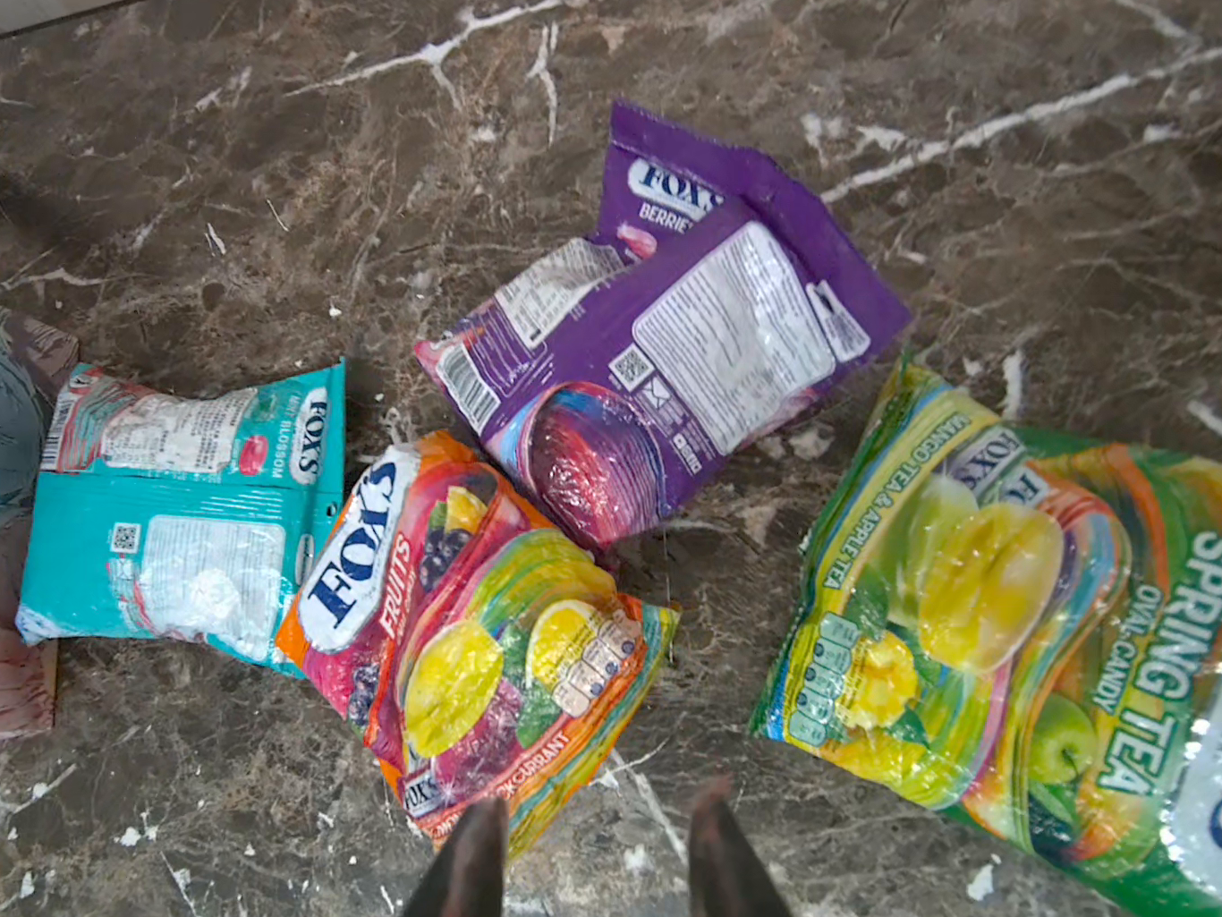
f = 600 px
Find the true width of the fruit-print packet at (461, 629).
Answer: about 13.9 cm
Which is the closer of the two, the fruit-print packet at (461, 629) or the teal packet at (186, 495)?
Answer: the fruit-print packet
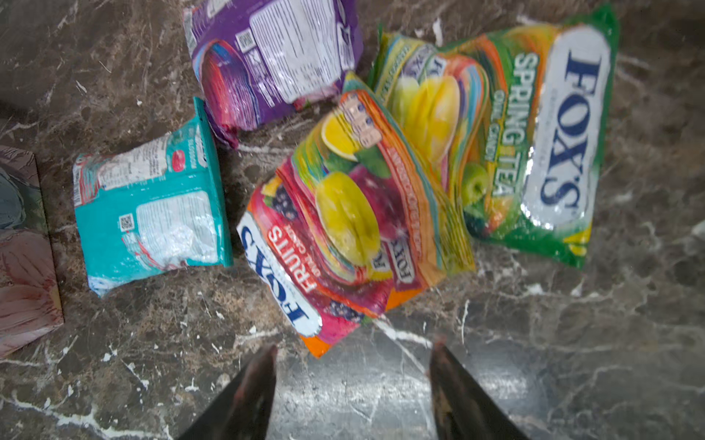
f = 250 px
Which is the closer of the two, the purple packet at (273, 52) or the fruit-print packet at (351, 230)?
Answer: the fruit-print packet
